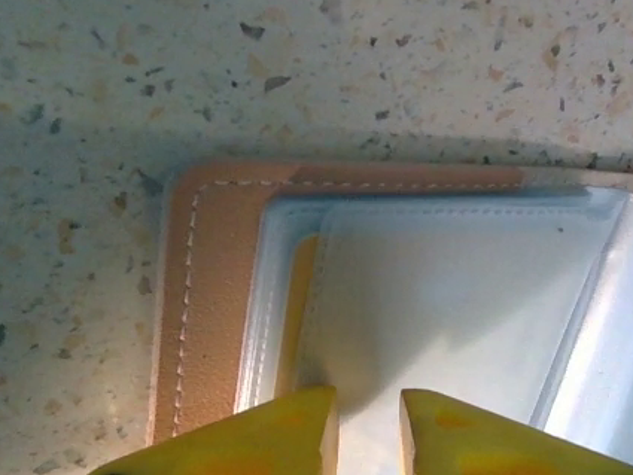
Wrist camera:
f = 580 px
Input: What distance lies between the card holder @ (480, 282) and the tips of the gripper?
Output: About 3.0cm
